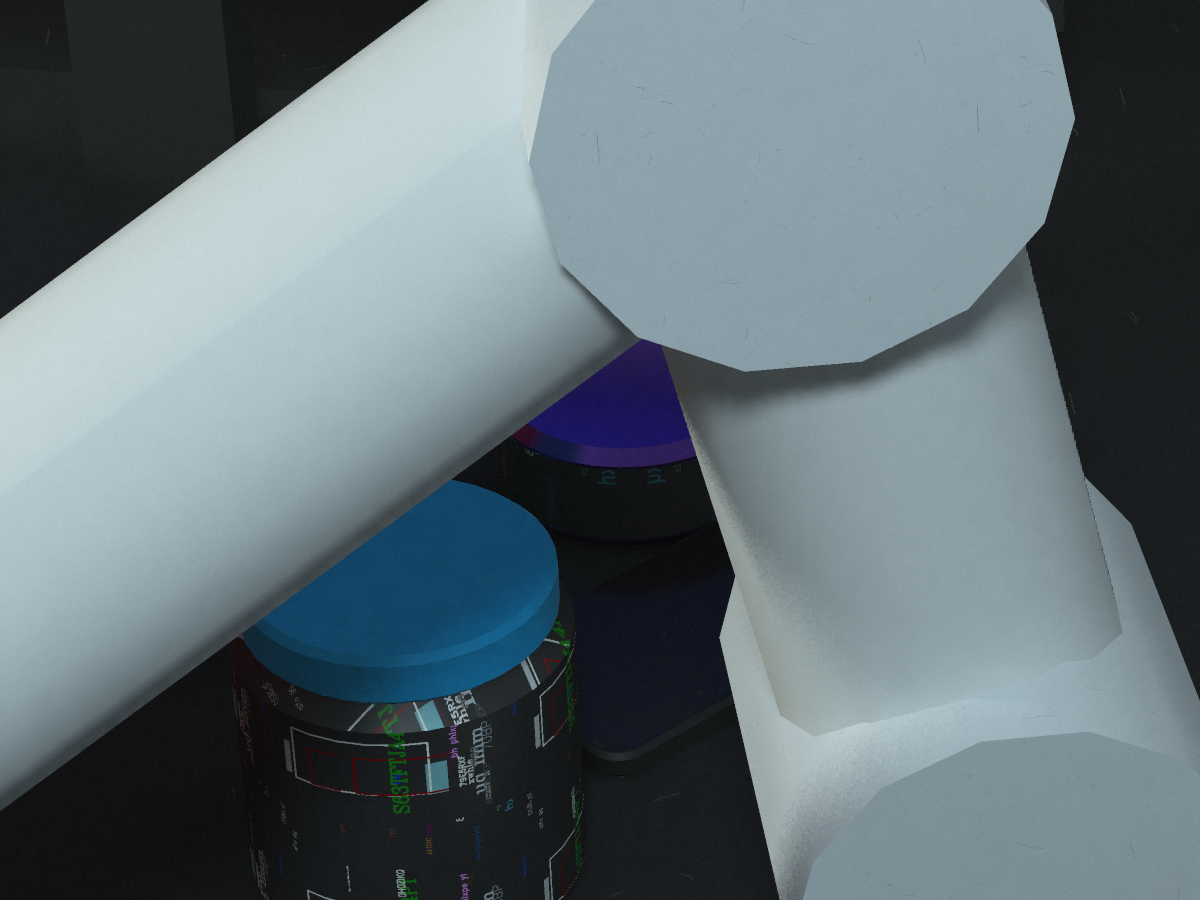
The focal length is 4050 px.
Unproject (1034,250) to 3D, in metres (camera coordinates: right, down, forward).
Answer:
(0.144, -0.066, 1.342)

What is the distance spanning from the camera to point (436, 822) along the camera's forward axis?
3.371ft

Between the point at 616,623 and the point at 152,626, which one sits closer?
the point at 152,626

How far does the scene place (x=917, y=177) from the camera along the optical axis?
76.2 centimetres

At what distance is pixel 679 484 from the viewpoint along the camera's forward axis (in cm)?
119.7

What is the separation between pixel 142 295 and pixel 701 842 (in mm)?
365

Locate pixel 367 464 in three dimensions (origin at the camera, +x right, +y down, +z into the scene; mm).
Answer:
(-45, 3, 780)

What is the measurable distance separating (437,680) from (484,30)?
27.3 centimetres

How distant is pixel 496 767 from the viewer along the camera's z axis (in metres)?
1.026

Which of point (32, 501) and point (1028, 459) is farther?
point (1028, 459)

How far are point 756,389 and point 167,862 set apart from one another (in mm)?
343

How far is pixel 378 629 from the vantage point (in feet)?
3.324

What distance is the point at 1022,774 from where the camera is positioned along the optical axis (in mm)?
845

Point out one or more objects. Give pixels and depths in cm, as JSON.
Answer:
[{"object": "jar", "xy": [418, 716], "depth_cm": 101.1}]

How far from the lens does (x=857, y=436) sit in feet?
2.669

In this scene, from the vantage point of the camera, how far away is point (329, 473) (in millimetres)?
777

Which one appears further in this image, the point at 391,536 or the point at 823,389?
the point at 391,536
